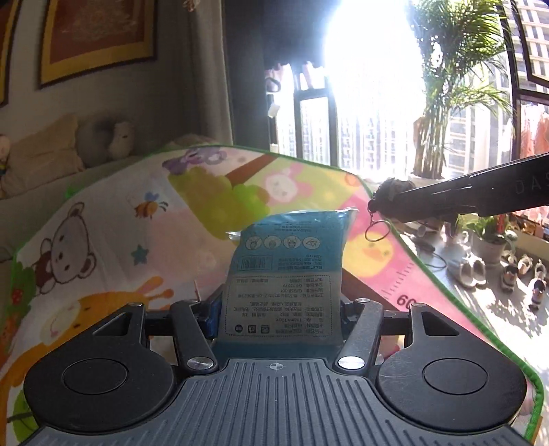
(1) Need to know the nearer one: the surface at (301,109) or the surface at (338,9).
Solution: the surface at (338,9)
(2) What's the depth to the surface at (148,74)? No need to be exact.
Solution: 1.1 metres
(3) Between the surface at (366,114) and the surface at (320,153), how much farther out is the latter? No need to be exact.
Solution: 0.9 metres
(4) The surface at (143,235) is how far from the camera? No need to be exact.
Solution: 0.5 metres
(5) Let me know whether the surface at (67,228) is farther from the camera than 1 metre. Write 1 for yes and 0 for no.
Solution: 0
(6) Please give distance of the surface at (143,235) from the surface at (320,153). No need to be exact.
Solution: 3.0 metres
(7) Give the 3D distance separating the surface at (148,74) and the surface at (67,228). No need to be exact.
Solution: 1.0 metres
